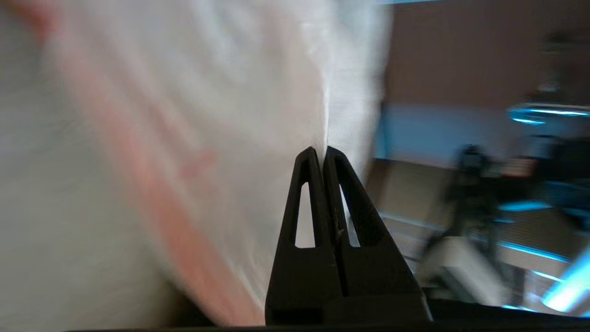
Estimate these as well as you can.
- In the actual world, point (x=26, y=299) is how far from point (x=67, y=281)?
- ~0.044m
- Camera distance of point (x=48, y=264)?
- ~0.391m
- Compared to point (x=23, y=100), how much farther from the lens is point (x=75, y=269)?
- ~0.077m
